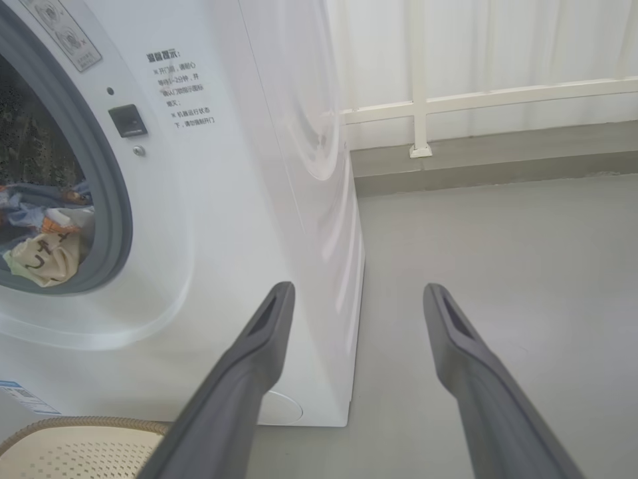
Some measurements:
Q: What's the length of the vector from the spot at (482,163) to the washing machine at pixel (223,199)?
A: ~86.2 centimetres
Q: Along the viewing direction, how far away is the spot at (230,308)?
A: ~32.7 centimetres
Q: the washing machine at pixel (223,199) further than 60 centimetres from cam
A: nope
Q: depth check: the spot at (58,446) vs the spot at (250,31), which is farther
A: the spot at (58,446)
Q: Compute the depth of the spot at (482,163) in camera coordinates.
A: ~89.5 centimetres
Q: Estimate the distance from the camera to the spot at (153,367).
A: ~41.7 centimetres
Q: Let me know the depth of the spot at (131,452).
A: ~41.5 centimetres
